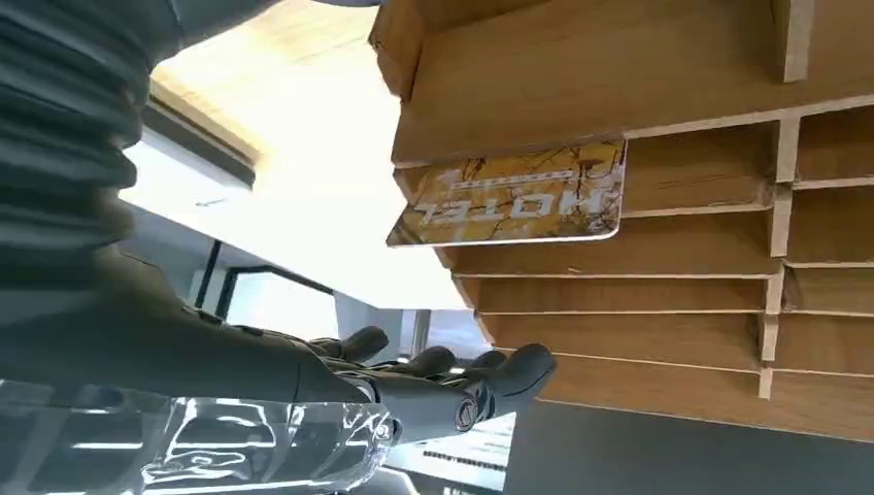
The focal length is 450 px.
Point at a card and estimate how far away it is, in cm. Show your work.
Position in the image: (516, 197)
Opposite edges: (408, 198), (621, 188)
Size in pixels = √((621 - 408)² + (198 - 188)²) = 213 px
True size ≈ 5.2 cm
Distance from the camera = focal length · true size / size in pixels = 450 · 5.2 / 213 = 11.0 cm
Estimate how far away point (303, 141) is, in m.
0.28
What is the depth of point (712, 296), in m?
0.14
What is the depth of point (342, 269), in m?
0.55
